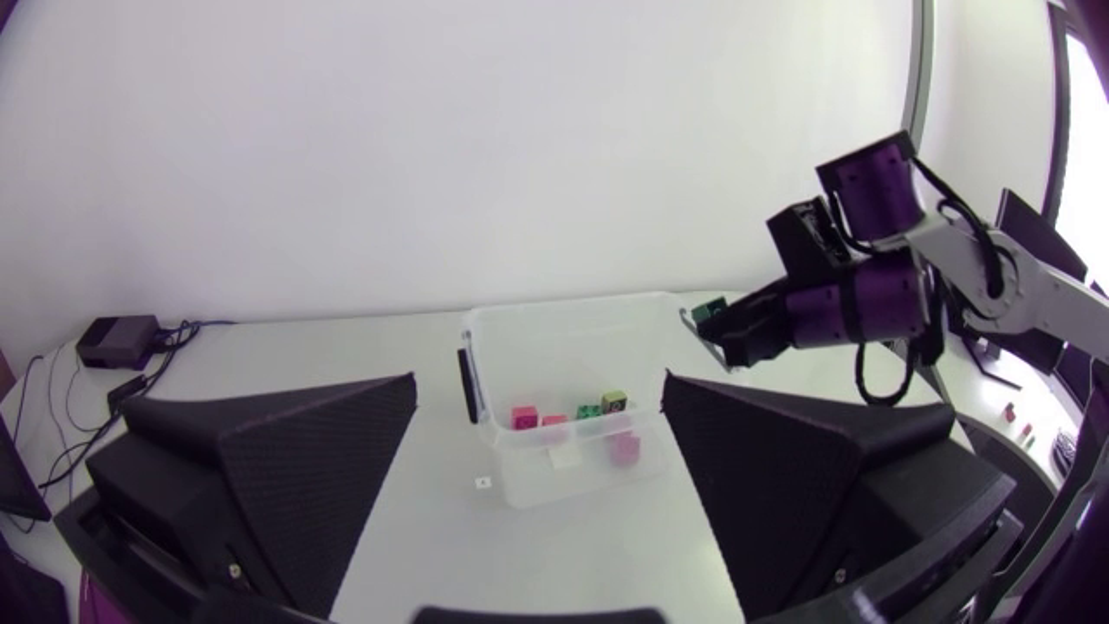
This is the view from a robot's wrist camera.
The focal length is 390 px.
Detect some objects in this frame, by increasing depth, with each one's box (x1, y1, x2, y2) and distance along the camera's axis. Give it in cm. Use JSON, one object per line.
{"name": "pink cube", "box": [511, 406, 539, 430], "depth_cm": 48.8}
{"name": "pink cube", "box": [608, 432, 641, 466], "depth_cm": 49.0}
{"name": "clear plastic bin", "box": [463, 293, 683, 508], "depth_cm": 49.2}

